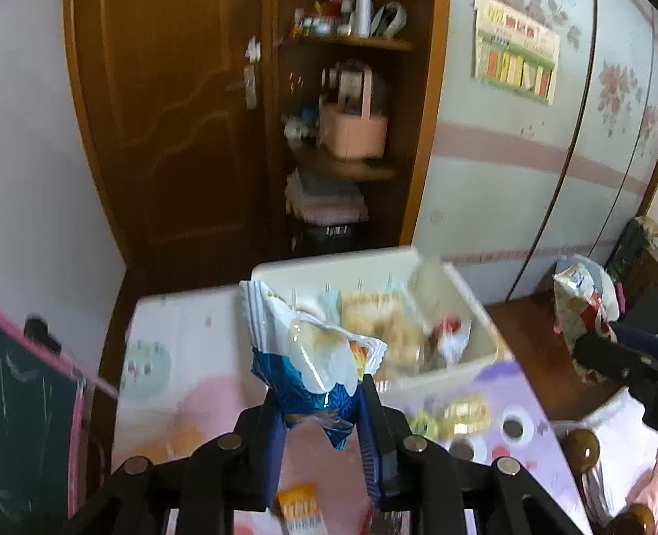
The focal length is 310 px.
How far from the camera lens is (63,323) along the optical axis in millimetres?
818

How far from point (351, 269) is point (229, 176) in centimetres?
109.8

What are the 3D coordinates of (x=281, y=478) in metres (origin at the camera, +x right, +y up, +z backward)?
(-0.057, -0.256, -0.316)

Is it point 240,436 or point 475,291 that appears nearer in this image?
point 240,436

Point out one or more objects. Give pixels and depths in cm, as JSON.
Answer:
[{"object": "white bin", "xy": [466, 312], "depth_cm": 44.4}, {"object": "small red packet", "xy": [364, 530], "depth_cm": 26.4}]

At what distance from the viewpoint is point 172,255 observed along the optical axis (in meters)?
1.56

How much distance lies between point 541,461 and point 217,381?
0.52m

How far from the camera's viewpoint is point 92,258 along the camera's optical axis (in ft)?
3.66

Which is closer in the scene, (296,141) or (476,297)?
(296,141)

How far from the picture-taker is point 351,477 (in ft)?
1.05

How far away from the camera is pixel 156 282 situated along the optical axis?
151.7cm

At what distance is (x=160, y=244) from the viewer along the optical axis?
59.16 inches

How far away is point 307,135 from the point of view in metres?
1.13

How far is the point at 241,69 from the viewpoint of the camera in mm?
1088

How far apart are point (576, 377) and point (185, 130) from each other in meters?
2.23

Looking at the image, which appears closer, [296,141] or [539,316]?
[296,141]

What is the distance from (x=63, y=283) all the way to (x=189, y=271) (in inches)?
30.34

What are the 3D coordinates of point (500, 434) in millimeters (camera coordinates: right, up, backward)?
(260, -237, -361)
